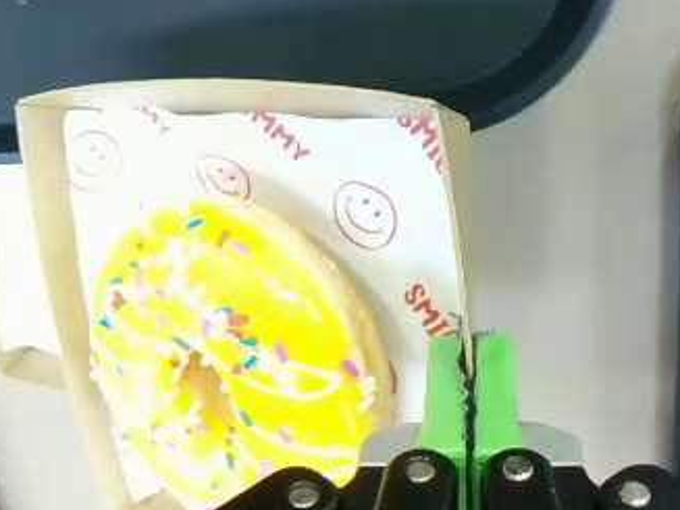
Between point (410, 490) and point (587, 134), the one lying at greater depth is point (587, 134).
Seen from the camera, point (581, 265) lies at a depth of 34.9 centimetres.
Behind point (487, 463), at a greater camera distance, sits point (614, 359), by 24.8 centimetres.
From the viewpoint of this photo, point (610, 217) is 33.7 centimetres away.
